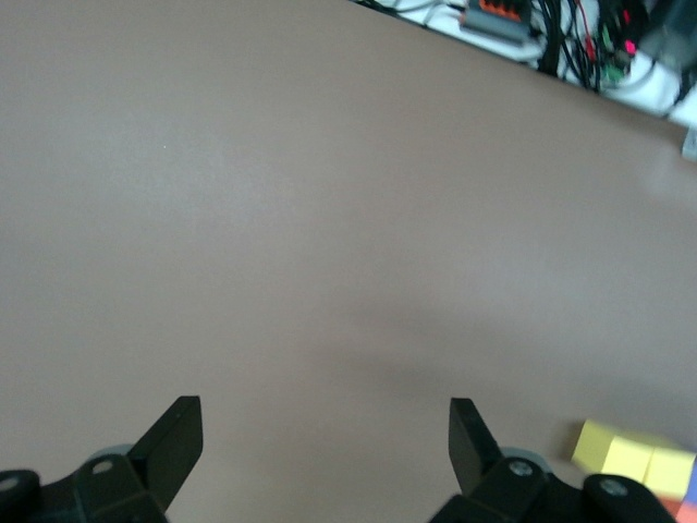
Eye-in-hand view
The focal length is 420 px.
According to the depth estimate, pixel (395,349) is 60 cm from the camera.
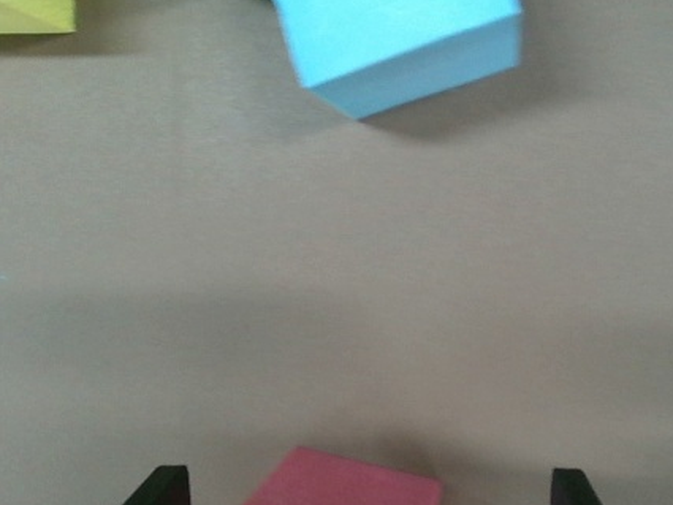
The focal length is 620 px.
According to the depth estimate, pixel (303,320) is 24 cm from the camera.
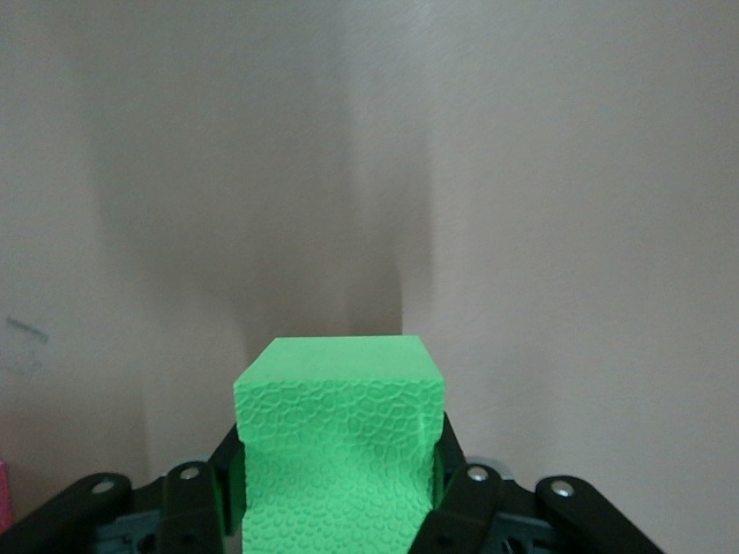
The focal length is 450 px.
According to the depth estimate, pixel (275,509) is 13 cm from the camera.
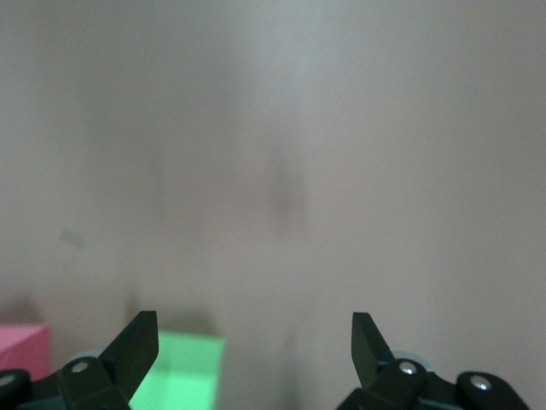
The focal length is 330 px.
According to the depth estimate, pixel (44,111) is 25 cm from the camera.
